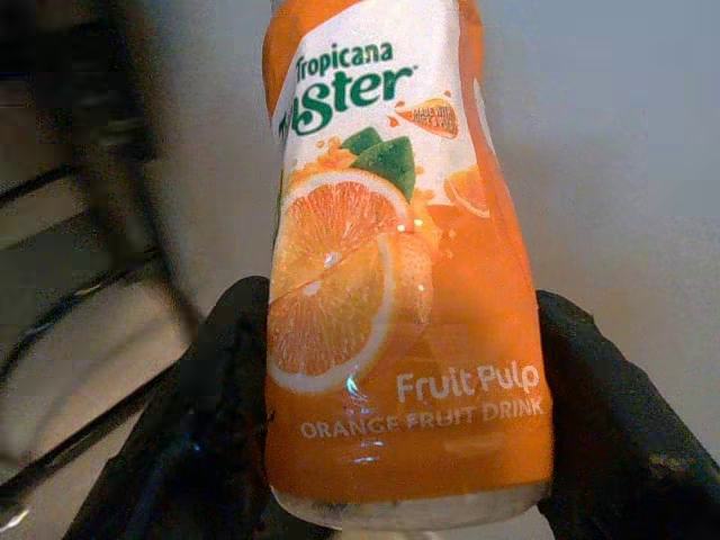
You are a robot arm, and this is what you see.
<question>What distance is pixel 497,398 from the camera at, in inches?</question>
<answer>2.6 inches.</answer>
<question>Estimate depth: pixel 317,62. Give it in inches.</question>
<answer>3.6 inches.</answer>
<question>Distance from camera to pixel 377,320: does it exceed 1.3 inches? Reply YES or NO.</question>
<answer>YES.</answer>
